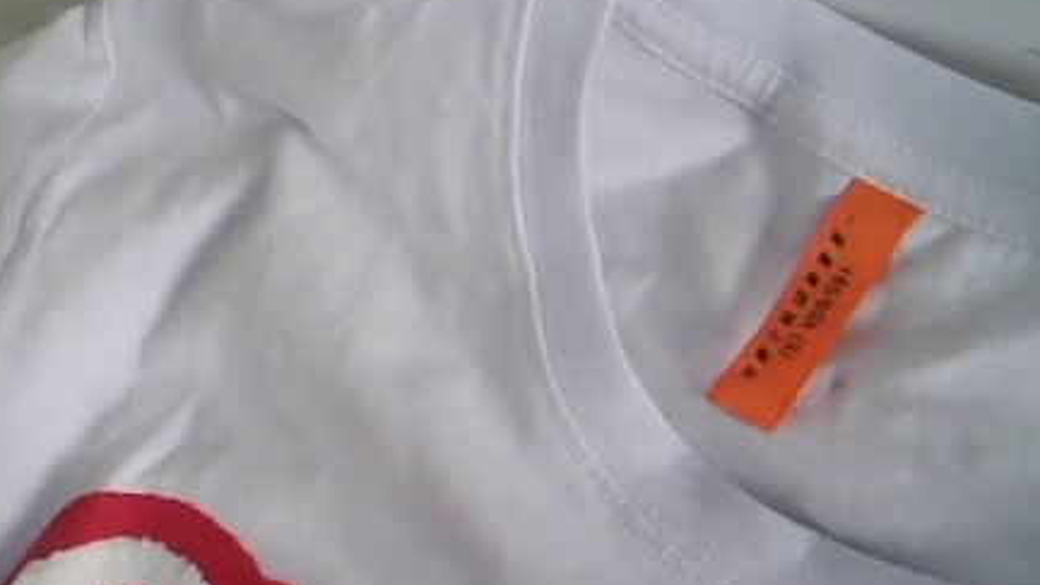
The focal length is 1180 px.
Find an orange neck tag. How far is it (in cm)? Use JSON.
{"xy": [855, 241], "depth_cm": 23.5}
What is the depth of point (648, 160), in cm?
26.0
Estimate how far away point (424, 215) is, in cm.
26.6
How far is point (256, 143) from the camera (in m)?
0.30
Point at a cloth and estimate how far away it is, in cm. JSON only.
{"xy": [369, 266], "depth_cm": 27.5}
